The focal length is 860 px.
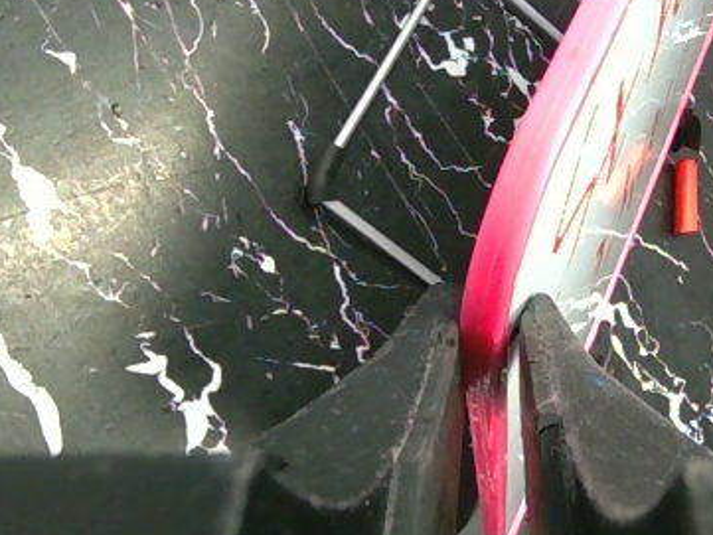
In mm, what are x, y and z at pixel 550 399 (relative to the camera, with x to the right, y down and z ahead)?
(21, 14, 92)

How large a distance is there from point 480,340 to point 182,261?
0.754ft

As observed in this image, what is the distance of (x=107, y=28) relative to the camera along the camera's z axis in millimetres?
333

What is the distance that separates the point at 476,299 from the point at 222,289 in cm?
23.2

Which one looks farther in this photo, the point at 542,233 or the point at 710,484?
the point at 542,233

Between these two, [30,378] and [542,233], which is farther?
[30,378]

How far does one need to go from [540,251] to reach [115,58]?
24.8 cm

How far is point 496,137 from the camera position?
40.2cm

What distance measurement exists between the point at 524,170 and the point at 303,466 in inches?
2.03

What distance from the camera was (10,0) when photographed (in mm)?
320

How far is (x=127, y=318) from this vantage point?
0.322 meters

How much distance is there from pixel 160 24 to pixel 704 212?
29.9 centimetres

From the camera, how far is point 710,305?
17.56 inches

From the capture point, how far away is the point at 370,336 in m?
0.360

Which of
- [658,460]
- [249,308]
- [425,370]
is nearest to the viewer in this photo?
[658,460]

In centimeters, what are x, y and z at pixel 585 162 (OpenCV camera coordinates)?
(3.9, -1.8, 14.1)

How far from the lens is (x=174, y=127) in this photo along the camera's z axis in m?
0.338

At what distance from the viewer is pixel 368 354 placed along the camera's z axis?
35.9 centimetres

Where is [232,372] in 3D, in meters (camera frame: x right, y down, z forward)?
(-0.045, 0.038, 0.335)

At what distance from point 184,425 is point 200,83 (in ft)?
0.425

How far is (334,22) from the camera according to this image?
372mm

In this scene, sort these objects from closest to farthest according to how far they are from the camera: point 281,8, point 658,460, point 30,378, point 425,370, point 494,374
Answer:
point 658,460, point 425,370, point 494,374, point 30,378, point 281,8

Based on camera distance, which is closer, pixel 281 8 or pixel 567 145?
pixel 567 145
